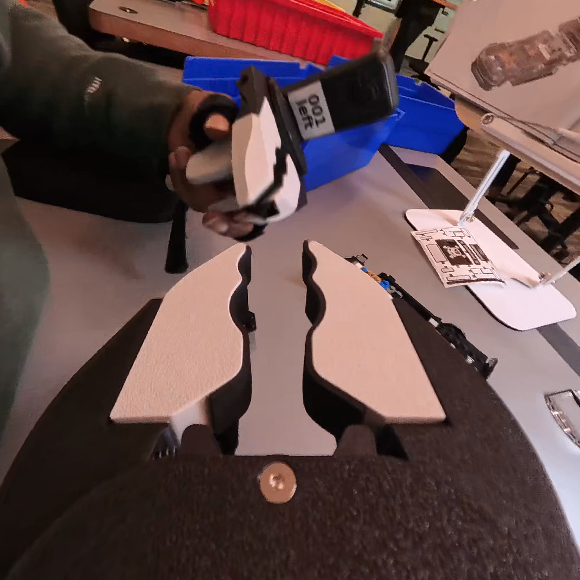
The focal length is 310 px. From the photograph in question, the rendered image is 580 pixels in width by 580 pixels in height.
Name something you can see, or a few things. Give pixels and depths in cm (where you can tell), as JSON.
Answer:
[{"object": "open instruction booklet", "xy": [547, 77], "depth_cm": 31.6}, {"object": "sticker sheet", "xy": [455, 257], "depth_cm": 41.8}, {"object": "red bin", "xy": [289, 13], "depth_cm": 65.1}, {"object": "partly built black lego assembly", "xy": [427, 308]}, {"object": "grey table", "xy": [368, 200], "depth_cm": 47.7}]

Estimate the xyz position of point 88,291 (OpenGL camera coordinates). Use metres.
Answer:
(-0.159, 0.001, -0.238)

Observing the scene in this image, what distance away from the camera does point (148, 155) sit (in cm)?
28.0

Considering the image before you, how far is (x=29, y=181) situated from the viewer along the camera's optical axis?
0.271m

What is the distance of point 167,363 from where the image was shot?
0.074 m

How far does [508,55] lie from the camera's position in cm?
33.5

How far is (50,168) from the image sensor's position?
0.280 metres

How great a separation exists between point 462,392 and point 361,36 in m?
0.936

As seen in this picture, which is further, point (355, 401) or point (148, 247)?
point (148, 247)

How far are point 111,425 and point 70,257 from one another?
248mm

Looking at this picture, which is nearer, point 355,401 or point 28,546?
point 28,546

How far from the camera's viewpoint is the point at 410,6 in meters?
2.663

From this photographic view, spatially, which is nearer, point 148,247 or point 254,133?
point 254,133

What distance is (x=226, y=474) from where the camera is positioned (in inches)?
2.08

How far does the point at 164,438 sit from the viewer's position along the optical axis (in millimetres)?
63

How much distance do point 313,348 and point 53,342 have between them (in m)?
0.211

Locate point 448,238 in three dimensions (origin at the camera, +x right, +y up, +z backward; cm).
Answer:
(22.4, 7.7, -44.2)
